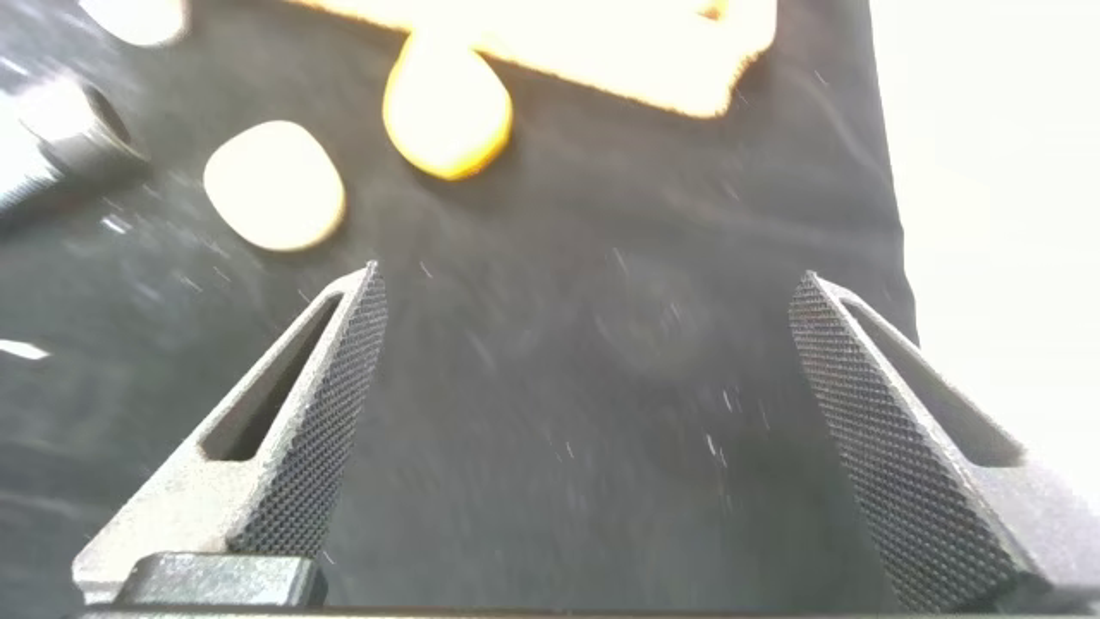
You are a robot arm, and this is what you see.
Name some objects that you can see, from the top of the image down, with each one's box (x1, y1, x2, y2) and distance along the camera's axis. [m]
yellow lemon: [383, 31, 512, 181]; 0.320 m
silver metal cylinder: [0, 76, 143, 215]; 0.267 m
white round object: [203, 120, 345, 251]; 0.291 m

